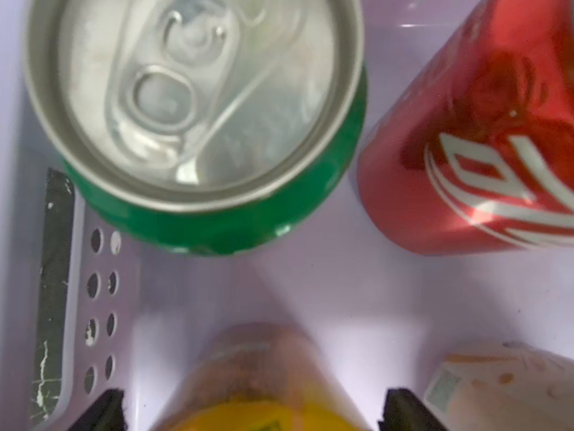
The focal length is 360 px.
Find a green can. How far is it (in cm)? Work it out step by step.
Pixel: (196, 81)
Edge pixels: (25, 70), (362, 70)
Size in pixels = 362 − 25 = 337 px
Actual size ≈ 5.3 cm
Depth = focal length × actual size ÷ size in pixels = 360 × 5.3 ÷ 337 = 5.7 cm
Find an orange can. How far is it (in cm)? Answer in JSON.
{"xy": [261, 425], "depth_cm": 6.9}
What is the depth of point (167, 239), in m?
0.06
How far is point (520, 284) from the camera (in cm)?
16.4
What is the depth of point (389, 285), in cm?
16.3
